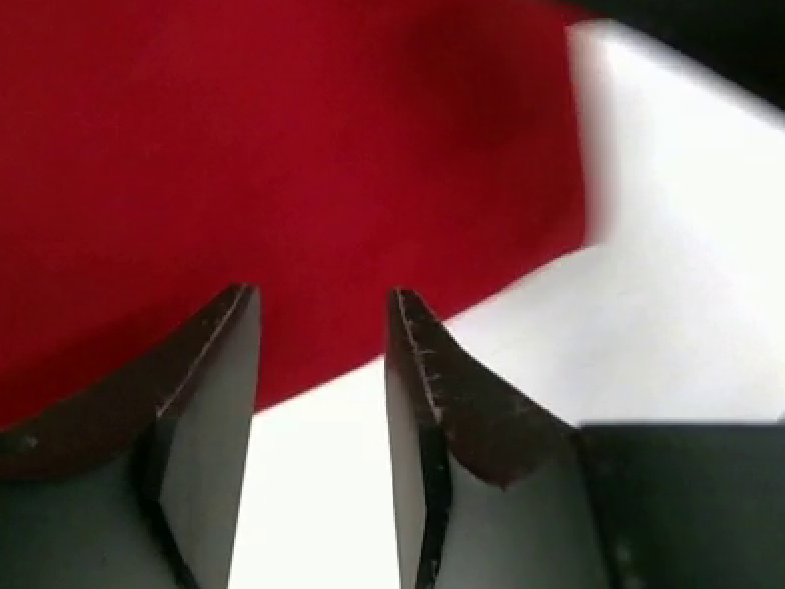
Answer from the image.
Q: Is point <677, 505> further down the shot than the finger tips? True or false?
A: True.
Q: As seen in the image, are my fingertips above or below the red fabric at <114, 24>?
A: Below.
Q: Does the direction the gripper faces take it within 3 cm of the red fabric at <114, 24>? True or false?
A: False.
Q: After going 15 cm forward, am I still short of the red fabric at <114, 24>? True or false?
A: False.
